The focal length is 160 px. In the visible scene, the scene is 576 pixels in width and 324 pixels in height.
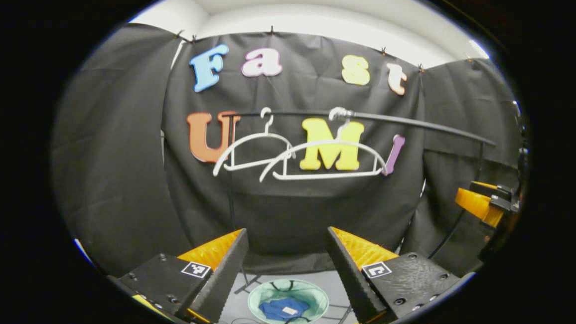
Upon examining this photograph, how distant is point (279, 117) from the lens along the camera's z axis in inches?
28.80

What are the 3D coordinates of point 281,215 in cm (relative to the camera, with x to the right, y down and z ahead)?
(-3.4, 32.1, 80.5)

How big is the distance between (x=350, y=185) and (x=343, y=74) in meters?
0.676

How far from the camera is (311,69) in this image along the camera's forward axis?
0.702m

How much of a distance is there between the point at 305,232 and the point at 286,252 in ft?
0.822

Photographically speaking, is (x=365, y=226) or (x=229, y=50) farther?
(x=365, y=226)

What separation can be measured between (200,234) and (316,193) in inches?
32.00

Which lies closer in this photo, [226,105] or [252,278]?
[226,105]

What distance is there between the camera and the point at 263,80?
2.299 feet

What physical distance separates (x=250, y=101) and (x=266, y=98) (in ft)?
0.259

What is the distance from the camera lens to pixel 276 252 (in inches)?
35.32

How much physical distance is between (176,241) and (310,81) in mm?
1310

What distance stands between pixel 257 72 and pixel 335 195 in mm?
831

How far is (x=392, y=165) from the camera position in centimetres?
75.8

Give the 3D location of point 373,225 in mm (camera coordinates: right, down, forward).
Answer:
(537, 452, 827)

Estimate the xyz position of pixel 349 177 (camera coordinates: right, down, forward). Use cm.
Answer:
(32.0, 9.0, 78.2)

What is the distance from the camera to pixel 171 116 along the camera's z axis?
26.55 inches

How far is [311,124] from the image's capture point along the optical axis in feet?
2.379

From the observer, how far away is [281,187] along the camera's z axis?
77.6cm

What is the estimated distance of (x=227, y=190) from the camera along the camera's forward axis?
0.800 metres
